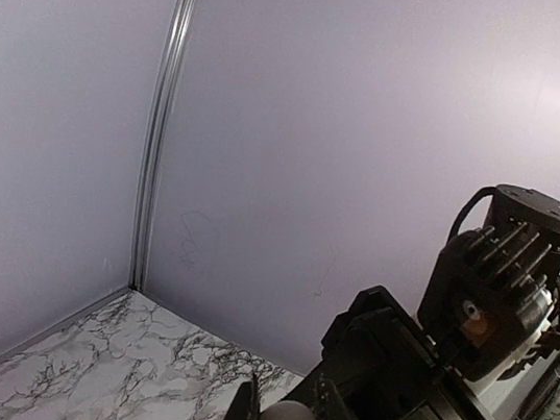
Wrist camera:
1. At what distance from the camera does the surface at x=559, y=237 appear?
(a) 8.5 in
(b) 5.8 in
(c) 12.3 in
b
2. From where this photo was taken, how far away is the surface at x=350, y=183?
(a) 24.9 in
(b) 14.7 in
a
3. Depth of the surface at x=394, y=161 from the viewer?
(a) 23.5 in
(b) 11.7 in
a
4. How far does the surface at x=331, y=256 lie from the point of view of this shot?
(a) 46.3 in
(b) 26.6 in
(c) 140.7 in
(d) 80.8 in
b
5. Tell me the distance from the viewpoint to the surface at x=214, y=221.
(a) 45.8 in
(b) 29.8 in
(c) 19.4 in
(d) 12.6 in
b
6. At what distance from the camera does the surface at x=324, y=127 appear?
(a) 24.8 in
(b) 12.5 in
a
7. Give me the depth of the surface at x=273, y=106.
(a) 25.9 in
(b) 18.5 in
a
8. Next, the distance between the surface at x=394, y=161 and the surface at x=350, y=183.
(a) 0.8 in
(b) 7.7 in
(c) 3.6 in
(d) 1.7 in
c
